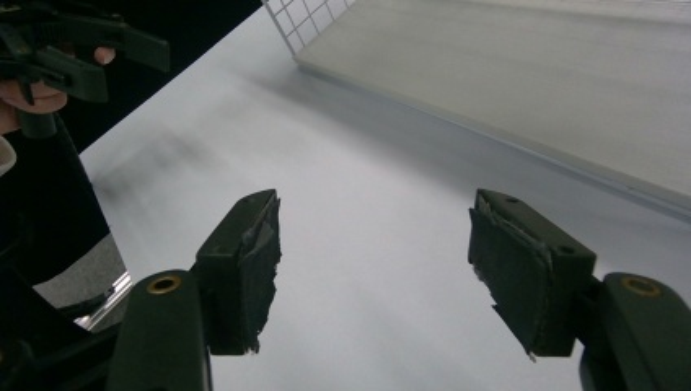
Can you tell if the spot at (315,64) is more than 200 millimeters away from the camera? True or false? true
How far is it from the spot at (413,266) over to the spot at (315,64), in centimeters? 25.5
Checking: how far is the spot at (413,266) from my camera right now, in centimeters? 22.7
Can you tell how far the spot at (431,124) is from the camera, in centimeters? 28.7
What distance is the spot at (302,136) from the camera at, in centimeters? 34.3
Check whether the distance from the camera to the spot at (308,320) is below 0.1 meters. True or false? false
